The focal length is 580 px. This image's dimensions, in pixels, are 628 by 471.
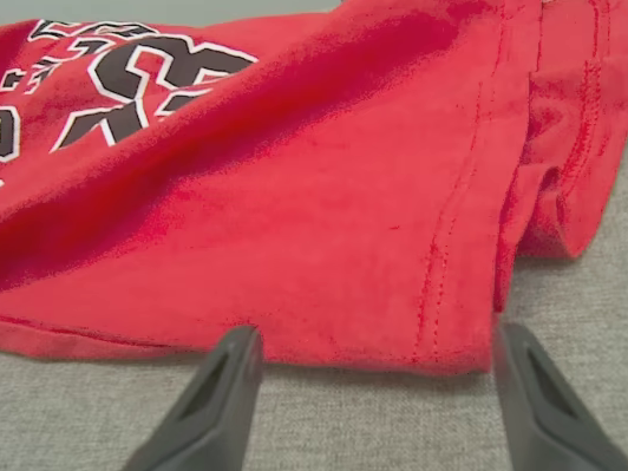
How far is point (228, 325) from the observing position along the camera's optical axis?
0.167 metres

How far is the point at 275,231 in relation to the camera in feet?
0.637

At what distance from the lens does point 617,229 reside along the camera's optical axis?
157 millimetres

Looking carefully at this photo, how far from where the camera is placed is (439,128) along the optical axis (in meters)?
0.206

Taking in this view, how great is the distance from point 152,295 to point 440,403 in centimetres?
9.7

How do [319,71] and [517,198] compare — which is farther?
[319,71]

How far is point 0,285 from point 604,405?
0.200 meters

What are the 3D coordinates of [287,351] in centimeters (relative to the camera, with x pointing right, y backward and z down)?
(-0.7, -15.5, 3.1)

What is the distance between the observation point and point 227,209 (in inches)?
8.21

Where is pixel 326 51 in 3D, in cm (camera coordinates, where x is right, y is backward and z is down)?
(0.5, -23.2, -7.0)

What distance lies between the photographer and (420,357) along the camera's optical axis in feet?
0.442

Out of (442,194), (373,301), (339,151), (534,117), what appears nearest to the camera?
(373,301)

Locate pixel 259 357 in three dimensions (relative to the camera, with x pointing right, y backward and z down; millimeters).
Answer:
(-10, -105, 22)

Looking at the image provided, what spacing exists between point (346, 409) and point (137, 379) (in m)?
0.069

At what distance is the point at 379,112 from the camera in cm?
22.8

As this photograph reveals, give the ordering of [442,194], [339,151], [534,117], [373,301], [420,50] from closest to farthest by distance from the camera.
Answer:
[373,301] → [442,194] → [534,117] → [339,151] → [420,50]

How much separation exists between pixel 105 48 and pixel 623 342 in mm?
262

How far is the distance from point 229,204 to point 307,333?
0.233ft

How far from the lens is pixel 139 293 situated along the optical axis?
0.190 metres

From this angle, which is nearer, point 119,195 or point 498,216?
point 498,216

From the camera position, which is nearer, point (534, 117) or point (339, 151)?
point (534, 117)

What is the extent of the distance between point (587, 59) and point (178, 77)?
16.9cm

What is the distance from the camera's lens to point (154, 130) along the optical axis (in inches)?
8.57
